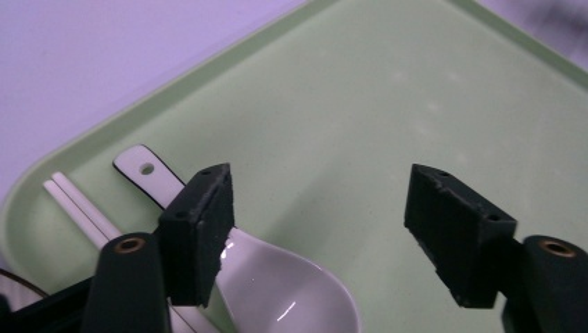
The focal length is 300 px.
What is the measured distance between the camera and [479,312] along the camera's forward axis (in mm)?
154

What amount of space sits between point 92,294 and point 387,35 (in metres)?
0.27

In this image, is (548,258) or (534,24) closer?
(548,258)

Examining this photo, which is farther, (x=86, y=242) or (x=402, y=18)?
(x=402, y=18)

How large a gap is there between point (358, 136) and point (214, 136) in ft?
0.29

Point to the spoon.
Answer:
[269,285]

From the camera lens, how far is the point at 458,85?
238mm

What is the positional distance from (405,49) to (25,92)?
0.26m

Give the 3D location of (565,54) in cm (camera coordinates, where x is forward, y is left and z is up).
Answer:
(29.8, -27.0, 11.2)

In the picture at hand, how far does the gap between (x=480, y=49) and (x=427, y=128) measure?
127 mm

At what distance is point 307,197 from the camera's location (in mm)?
164

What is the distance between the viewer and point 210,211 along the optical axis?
75 millimetres

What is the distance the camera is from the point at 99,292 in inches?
2.07

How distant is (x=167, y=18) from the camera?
21.1 cm

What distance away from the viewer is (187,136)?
16.6 centimetres

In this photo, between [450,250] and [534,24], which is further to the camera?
[534,24]

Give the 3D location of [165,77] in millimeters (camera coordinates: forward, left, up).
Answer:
(186, 80, 56)

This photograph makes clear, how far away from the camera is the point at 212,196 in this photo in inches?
3.11
